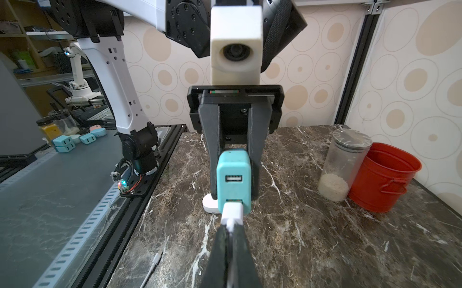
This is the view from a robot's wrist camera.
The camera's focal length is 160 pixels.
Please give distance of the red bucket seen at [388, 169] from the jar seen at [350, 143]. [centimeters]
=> Just about 8.5 centimetres.
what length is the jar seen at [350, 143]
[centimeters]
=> close to 16.1 centimetres
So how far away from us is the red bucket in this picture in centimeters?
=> Somewhere near 30.9 centimetres.
